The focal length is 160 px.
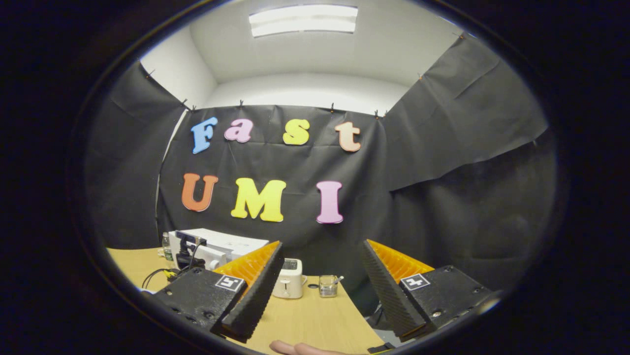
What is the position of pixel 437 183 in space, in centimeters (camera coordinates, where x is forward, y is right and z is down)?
(60.7, 59.1, 1.4)

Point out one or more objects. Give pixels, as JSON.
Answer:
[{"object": "table", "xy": [305, 320]}]

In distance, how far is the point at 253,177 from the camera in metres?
1.024

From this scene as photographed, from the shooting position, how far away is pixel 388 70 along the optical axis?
5.503ft

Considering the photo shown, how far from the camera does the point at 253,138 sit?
1.100 meters

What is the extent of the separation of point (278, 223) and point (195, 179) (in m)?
0.746

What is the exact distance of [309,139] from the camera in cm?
115.6

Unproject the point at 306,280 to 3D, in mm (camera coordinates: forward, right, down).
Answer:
(695, -58, 610)

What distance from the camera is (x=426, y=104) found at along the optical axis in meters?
0.640

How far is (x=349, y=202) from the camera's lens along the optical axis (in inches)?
40.00

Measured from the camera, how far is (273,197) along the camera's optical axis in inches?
39.14

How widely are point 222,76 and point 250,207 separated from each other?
2490mm

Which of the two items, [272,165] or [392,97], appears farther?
[392,97]

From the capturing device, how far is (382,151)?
114.1 cm

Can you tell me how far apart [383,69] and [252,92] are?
1.984m

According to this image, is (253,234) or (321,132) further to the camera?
(321,132)

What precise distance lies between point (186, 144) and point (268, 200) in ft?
3.184

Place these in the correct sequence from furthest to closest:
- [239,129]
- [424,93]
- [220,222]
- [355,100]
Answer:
[355,100] > [239,129] > [220,222] > [424,93]
